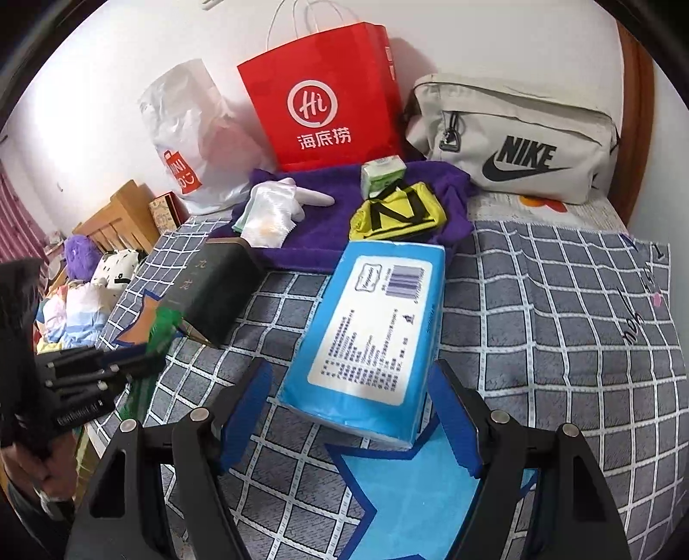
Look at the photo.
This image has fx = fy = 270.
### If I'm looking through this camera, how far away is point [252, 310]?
0.298 meters

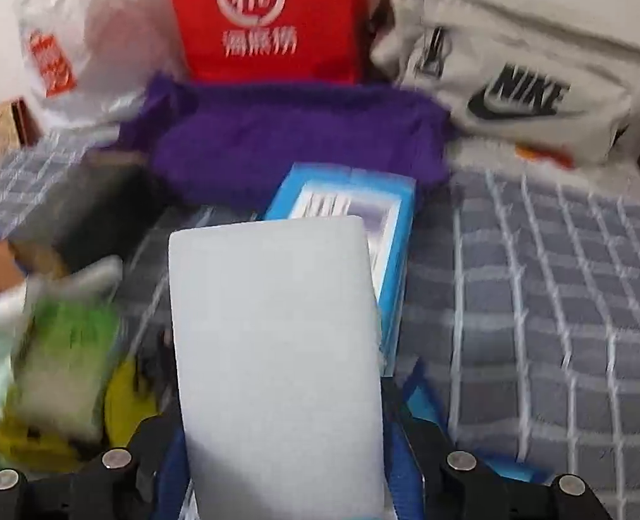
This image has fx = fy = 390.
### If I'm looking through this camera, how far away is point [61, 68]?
0.389 meters

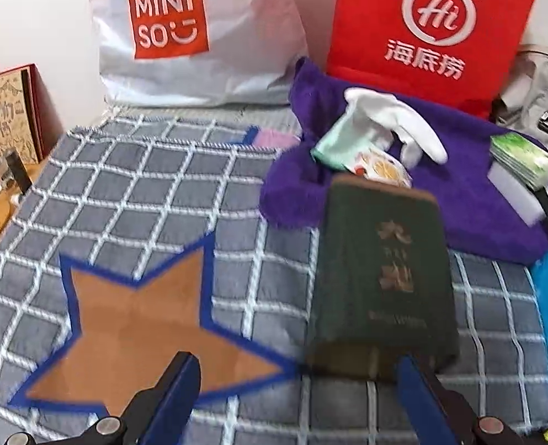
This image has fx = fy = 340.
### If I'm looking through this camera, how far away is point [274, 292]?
0.227 meters

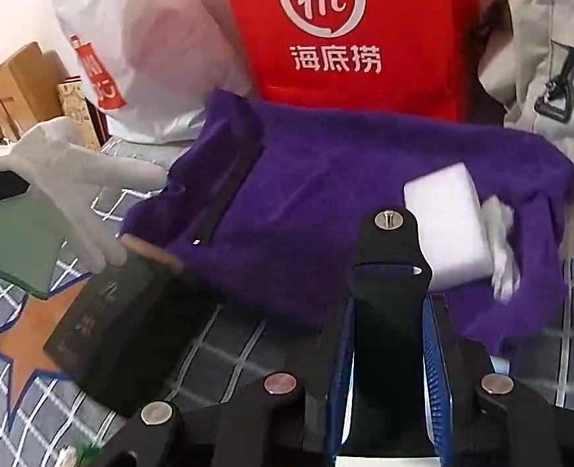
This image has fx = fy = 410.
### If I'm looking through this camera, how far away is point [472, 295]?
0.248 meters

